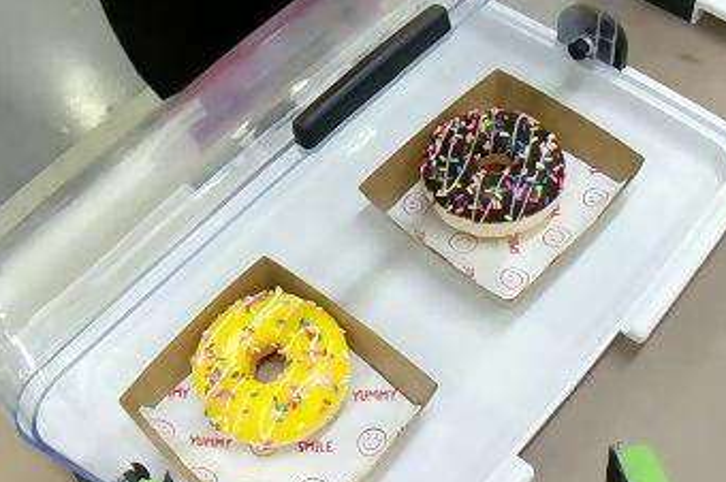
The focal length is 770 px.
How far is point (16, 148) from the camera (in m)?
1.855
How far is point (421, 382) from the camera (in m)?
0.433
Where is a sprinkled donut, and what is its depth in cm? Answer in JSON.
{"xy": [490, 163], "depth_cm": 48.8}
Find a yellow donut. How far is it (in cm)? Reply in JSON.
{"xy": [280, 412], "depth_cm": 42.2}
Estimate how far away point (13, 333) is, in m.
0.310
